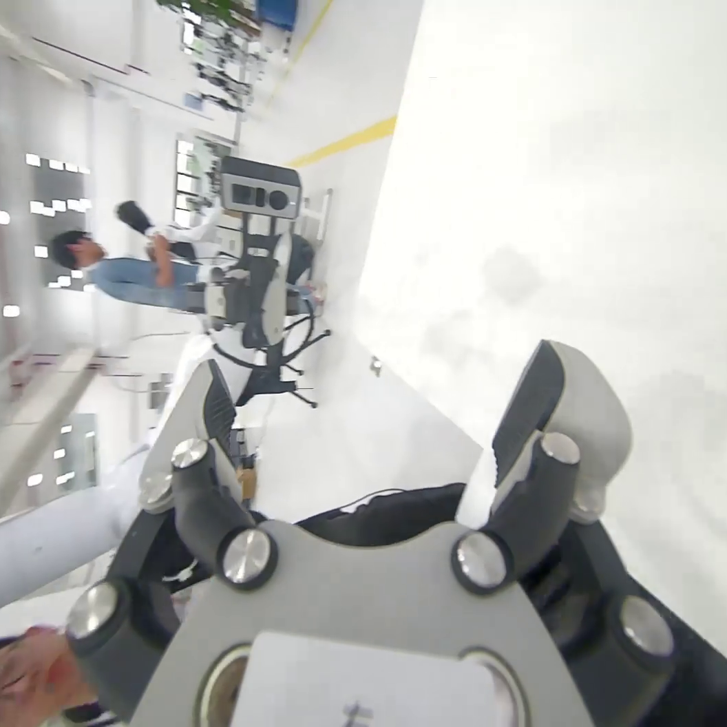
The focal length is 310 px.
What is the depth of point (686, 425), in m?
0.168
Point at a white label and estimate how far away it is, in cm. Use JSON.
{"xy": [299, 680], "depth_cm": 4.4}
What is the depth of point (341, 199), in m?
2.526
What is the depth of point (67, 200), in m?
4.863
